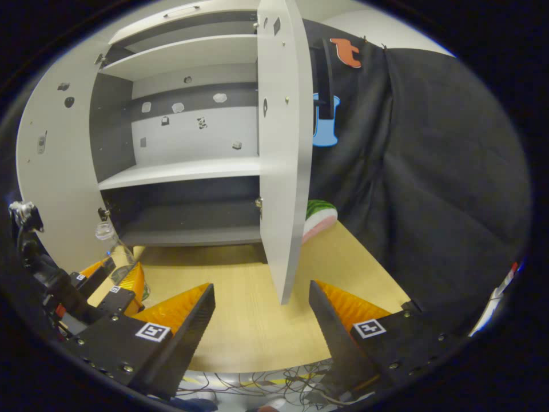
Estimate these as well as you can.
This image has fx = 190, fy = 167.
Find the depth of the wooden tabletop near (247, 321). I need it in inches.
14.1
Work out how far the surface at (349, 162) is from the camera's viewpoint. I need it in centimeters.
82.1
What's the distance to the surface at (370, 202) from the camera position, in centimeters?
96.1
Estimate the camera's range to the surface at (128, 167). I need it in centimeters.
50.7
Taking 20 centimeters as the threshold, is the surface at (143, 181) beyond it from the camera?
yes
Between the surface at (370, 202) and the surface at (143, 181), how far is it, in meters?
1.069
